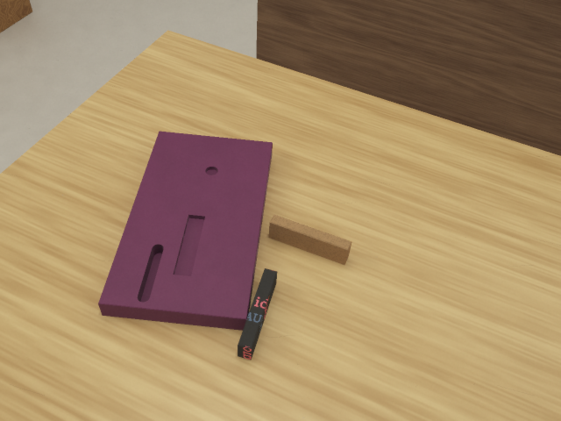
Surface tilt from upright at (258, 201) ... 89 degrees
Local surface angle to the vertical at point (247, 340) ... 89 degrees
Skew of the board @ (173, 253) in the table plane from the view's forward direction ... 2 degrees
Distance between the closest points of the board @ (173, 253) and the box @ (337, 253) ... 0.8 cm
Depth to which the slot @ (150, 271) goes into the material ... 1.2 cm
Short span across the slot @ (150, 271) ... 0.9 cm
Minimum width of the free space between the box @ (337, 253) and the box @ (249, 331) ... 4.2 cm
